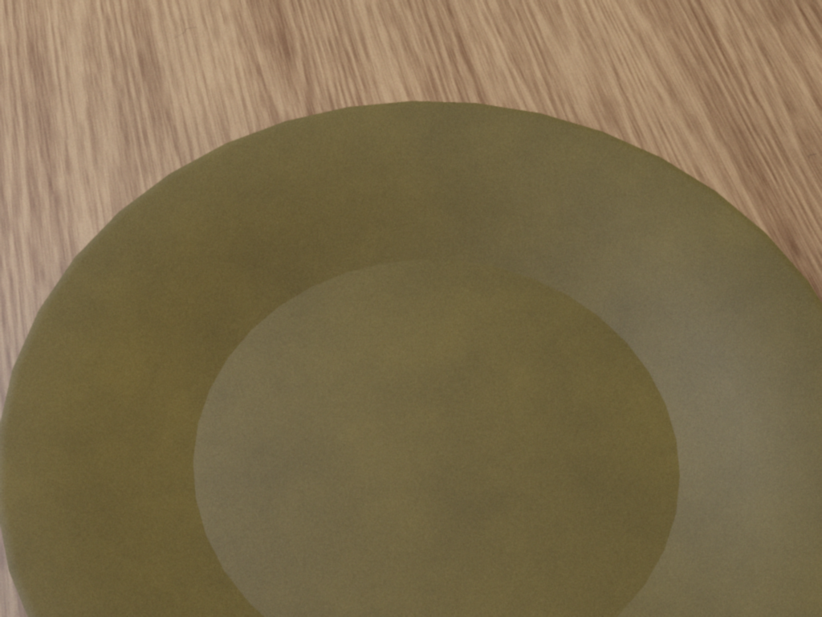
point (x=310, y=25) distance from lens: 0.566 metres.
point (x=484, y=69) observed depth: 0.553 metres.
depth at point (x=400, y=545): 0.427 metres.
